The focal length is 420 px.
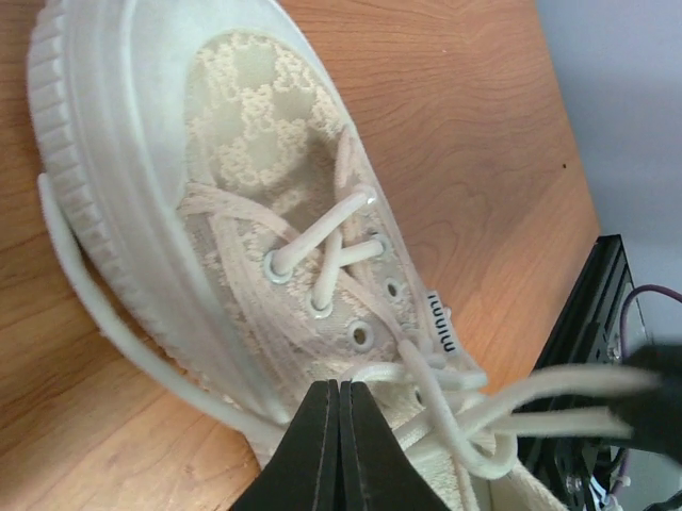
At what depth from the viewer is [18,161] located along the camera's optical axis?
0.115 meters

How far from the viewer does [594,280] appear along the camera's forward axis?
1.610 feet

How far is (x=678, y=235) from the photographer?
54.9 centimetres

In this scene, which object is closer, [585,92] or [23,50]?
[23,50]

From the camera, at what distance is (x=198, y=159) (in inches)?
4.02

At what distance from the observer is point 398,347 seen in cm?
12.4

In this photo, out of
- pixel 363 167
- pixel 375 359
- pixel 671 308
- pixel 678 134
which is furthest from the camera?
pixel 671 308

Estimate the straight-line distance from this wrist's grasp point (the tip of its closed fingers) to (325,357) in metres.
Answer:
0.017

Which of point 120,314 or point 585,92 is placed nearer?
point 120,314

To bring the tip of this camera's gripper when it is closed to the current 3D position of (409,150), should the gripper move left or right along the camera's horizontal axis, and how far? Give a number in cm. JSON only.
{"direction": "right", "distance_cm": 4.3}

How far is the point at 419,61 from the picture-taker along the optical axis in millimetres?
278

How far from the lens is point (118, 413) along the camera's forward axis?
0.123m

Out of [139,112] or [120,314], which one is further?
[120,314]

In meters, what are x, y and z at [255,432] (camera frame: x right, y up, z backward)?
(-0.023, -0.050, -0.119)

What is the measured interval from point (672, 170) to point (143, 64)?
0.642 meters

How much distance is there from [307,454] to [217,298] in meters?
0.051

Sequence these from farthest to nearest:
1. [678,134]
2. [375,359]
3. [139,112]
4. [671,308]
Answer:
[671,308]
[678,134]
[375,359]
[139,112]

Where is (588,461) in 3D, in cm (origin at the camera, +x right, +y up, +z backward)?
(21.7, -17.5, -35.5)

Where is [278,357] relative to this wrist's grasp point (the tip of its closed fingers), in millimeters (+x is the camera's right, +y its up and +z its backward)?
(-15, 9, -10)

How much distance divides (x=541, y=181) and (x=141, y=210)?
0.406m

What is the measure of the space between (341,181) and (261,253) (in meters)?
0.040

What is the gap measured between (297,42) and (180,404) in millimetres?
121

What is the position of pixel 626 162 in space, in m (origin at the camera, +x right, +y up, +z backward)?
(0.385, 0.127, -0.550)

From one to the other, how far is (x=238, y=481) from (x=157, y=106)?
0.408ft

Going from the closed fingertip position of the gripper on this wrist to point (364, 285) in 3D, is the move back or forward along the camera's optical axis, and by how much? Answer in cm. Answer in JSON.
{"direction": "forward", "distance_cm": 3.2}

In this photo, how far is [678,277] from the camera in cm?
56.8

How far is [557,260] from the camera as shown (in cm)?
41.0
